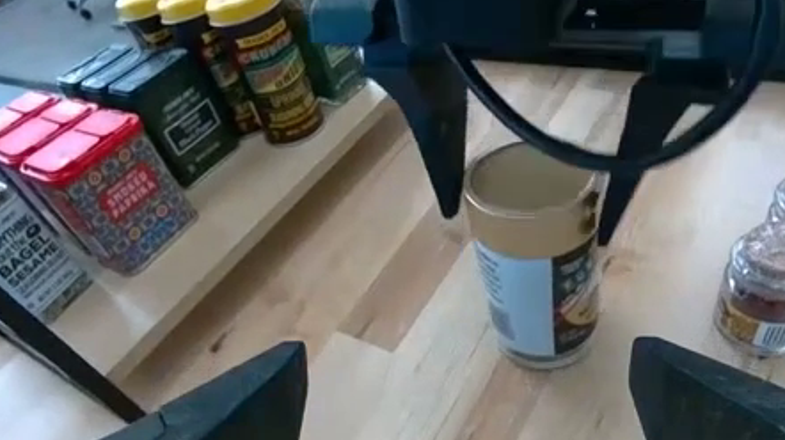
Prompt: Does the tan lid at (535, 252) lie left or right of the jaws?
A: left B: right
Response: B

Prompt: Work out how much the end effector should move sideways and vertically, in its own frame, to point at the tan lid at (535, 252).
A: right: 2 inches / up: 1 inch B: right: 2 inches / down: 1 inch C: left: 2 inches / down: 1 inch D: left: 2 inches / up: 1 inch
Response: B

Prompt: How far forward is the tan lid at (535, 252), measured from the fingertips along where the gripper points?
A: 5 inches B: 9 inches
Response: A

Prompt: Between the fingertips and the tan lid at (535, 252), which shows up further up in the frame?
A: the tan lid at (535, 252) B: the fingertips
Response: A

